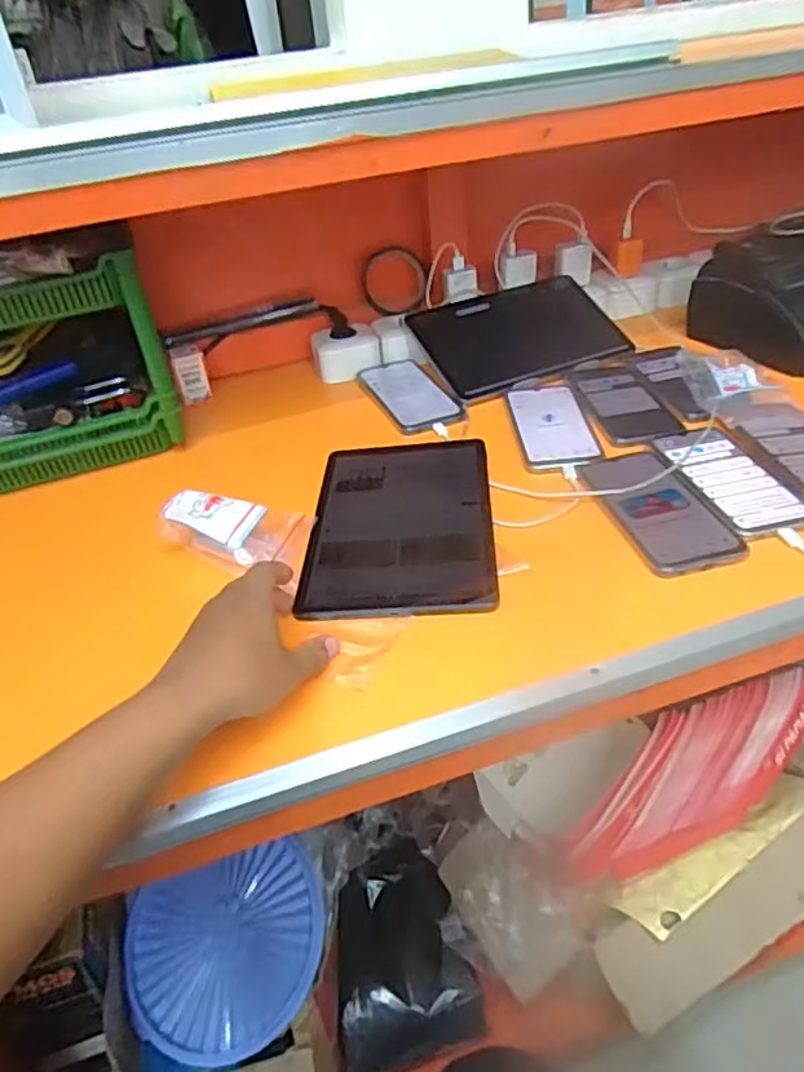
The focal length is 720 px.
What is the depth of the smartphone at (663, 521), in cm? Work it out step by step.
Edge pixels: (603, 460), (711, 567)
Actual size across the view ≈ 13.5 cm
Size in pixels = √((711 - 603)² + (567 - 460)²) = 152 px
Depth = focal length × actual size / size in pixels = 720 × 13.5 / 152 = 63.9 cm
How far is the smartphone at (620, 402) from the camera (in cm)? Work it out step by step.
Edge pixels: (569, 379), (685, 430)
Actual size across the view ≈ 14.1 cm
Size in pixels = √((685 - 569)² + (430 - 379)²) = 127 px
Depth = focal length × actual size / size in pixels = 720 × 14.1 / 127 = 79.9 cm
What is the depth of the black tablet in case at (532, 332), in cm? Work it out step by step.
Edge pixels: (405, 320), (633, 348)
Actual size across the view ≈ 29.1 cm
Size in pixels = √((633 - 405)² + (348 - 320)²) = 230 px
Depth = focal length × actual size / size in pixels = 720 × 29.1 / 230 = 91.1 cm
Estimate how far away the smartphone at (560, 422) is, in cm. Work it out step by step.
Edge pixels: (539, 386), (567, 466)
Actual size across the view ≈ 9.2 cm
Size in pixels = √((567 - 539)² + (466 - 386)²) = 85 px
Depth = focal length × actual size / size in pixels = 720 × 9.2 / 85 = 77.9 cm
